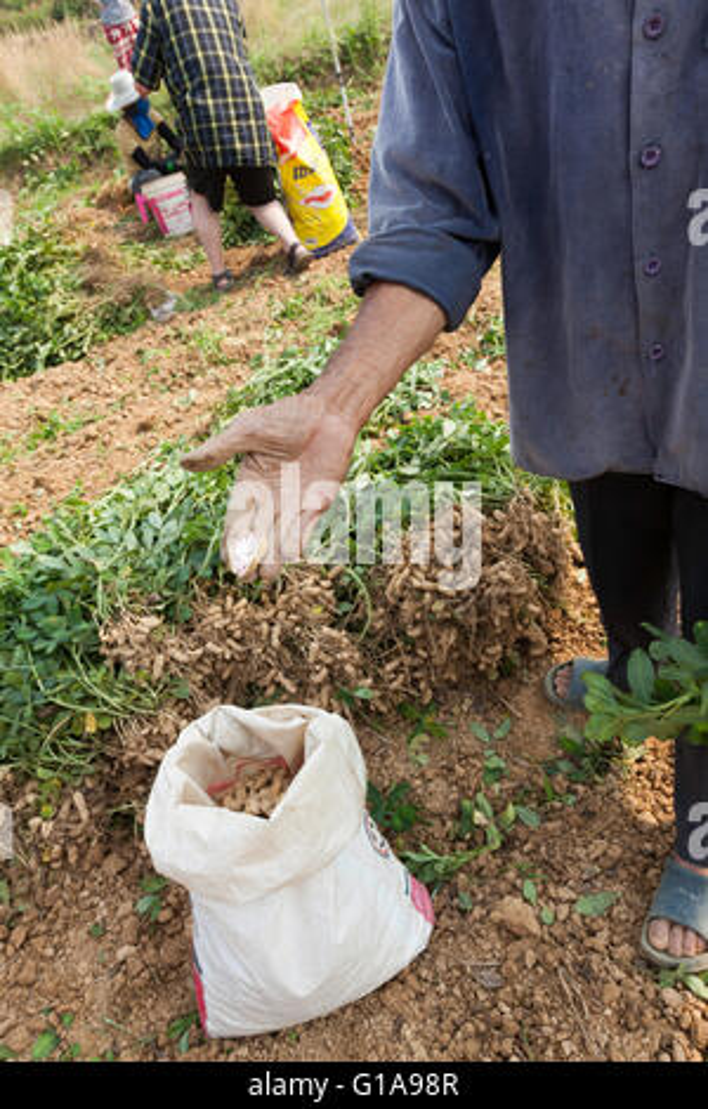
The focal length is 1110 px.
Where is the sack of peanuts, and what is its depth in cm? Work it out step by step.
Location: (282, 867)
Edges: (230, 706), (324, 1013)
Size in pixels = sqrt((324 - 230)^2 + (1013 - 706)^2) = 321 px
Actual size ≈ 40.0 cm
Distance from the camera = focal length * actual size / size in pixels = 1110 * 40.0 / 321 = 138.3 cm
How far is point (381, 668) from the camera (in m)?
1.81
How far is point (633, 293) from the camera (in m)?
1.16
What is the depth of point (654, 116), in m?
1.06
